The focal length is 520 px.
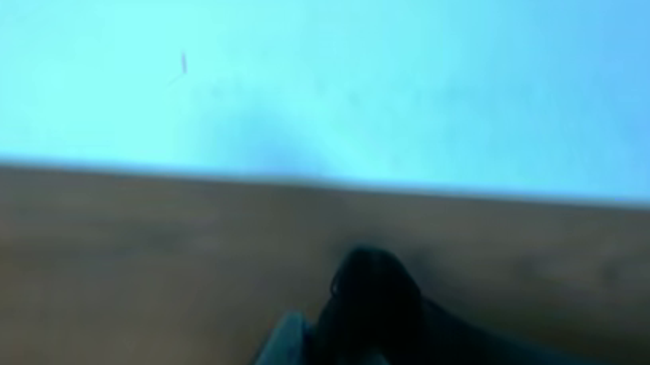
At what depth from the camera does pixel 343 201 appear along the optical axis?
2.035 ft

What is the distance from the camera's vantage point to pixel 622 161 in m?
0.583

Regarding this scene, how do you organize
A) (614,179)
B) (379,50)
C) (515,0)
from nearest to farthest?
(515,0), (379,50), (614,179)

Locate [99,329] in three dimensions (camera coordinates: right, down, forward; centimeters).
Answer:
(-22.0, 14.3, 50.9)

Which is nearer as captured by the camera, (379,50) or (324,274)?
(379,50)

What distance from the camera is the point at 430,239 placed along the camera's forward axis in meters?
0.584

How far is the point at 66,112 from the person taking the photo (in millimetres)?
614

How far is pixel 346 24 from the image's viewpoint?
0.493m

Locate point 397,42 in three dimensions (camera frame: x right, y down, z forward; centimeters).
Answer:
(7.1, -13.7, 50.1)

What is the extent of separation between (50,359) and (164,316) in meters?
0.108

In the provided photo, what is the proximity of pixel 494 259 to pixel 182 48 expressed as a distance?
401 millimetres

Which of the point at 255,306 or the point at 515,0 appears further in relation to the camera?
the point at 255,306

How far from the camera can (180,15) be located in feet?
1.653

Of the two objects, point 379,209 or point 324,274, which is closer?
point 324,274

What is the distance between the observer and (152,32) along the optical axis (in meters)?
0.521

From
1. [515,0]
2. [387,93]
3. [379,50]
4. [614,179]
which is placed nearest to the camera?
[515,0]

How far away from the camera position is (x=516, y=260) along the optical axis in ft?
1.852

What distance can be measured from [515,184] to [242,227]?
12.93 inches

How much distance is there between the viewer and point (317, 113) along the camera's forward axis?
1.894 ft

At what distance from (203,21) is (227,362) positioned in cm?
32.9

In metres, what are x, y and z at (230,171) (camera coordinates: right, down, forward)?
(-0.120, -0.014, 0.656)

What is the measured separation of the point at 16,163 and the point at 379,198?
0.468 metres

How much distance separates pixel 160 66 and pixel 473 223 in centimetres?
39.2
